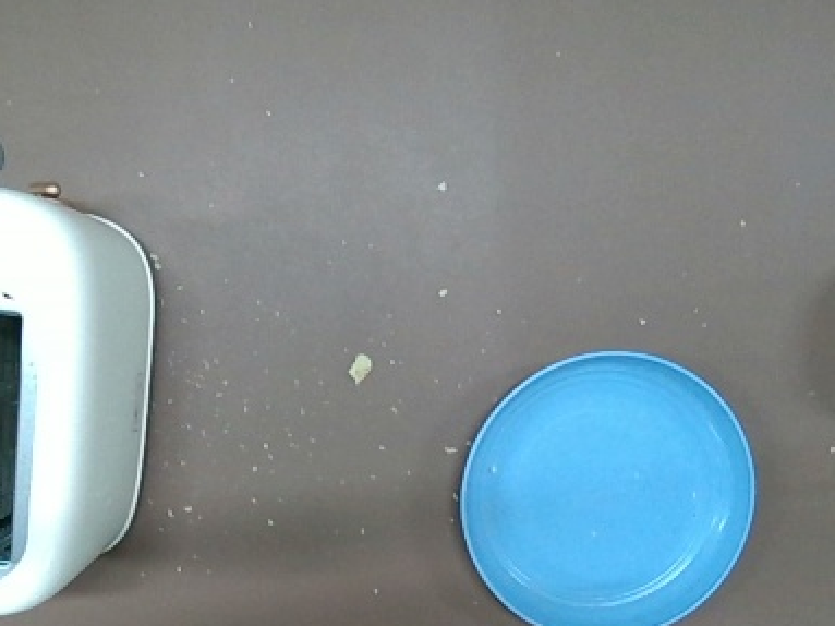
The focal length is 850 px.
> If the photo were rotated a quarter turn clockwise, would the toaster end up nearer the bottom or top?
top
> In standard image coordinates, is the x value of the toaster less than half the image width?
yes
